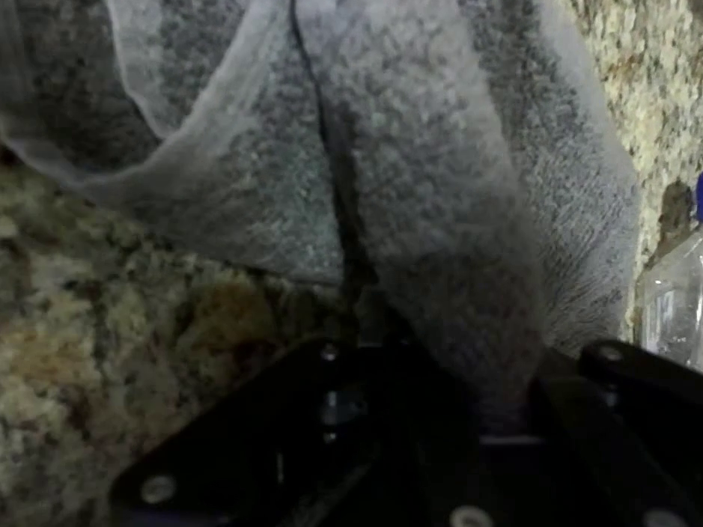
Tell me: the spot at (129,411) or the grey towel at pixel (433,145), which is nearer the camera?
It's the grey towel at pixel (433,145).
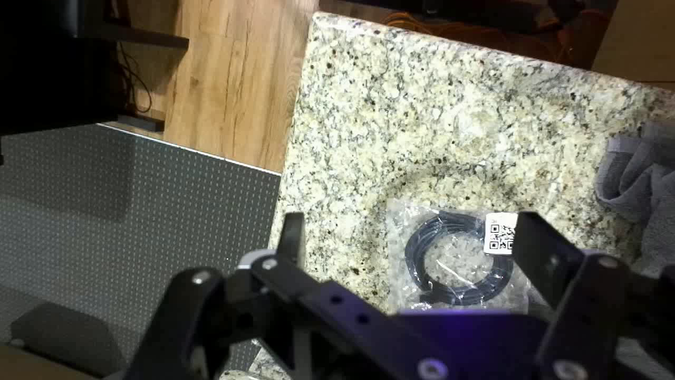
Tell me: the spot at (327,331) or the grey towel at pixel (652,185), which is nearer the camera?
It's the spot at (327,331).
